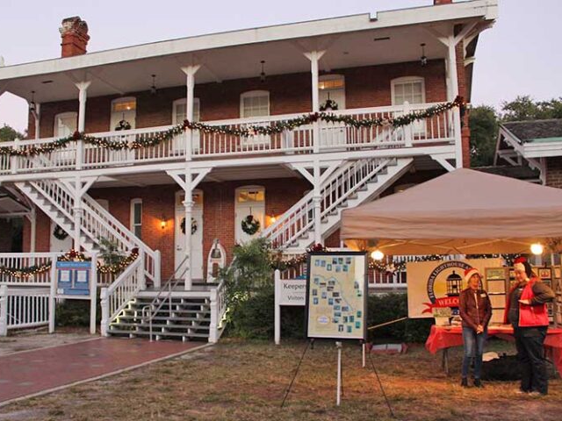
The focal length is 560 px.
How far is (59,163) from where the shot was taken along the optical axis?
1705 cm

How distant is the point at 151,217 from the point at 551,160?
1201 centimetres

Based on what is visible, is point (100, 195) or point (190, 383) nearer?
point (190, 383)

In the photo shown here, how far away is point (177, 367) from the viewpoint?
29.9 feet

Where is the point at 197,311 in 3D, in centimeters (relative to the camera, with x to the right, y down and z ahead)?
(-201, 243, 1331)

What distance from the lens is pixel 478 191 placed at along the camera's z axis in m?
7.41

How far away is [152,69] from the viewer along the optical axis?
16834 mm

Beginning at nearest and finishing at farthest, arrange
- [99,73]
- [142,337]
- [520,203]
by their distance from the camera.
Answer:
[520,203]
[142,337]
[99,73]

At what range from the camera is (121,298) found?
14.2 m

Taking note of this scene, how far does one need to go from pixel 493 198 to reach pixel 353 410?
10.4 ft

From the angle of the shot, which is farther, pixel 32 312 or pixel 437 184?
pixel 32 312

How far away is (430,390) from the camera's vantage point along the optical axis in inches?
290

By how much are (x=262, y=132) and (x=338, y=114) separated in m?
2.03

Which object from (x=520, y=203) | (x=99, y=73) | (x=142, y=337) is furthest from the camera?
(x=99, y=73)

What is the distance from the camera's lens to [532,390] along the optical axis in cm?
721

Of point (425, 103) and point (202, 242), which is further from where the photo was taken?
point (202, 242)

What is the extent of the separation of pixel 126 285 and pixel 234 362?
5.79m

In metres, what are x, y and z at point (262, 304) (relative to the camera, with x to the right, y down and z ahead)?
(-0.41, 2.14, 12.61)

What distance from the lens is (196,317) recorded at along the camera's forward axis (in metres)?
13.3

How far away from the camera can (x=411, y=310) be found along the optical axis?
29.4 feet

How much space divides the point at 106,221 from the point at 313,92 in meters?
7.92

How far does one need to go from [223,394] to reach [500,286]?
4645 mm

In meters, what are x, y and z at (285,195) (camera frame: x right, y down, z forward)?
(0.15, -0.48, 17.26)
